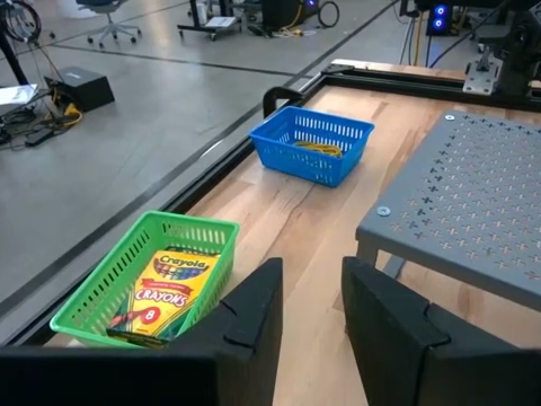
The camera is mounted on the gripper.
direct distance the green basket located at (102, 299)–the crayon box located at (170, 287) = 2.4 inches
measured distance pixel (280, 292) to pixel (343, 171) = 16.5 inches
camera proximity the crayon box located at (170, 287) vs pixel (525, 90) = the crayon box located at (170, 287)
distance from camera to the green basket located at (102, 299) = 13.3 inches
pixel (189, 132)/pixel (343, 171) closer to camera = pixel (343, 171)
farther object (pixel (82, 135) | pixel (280, 292)) = pixel (82, 135)
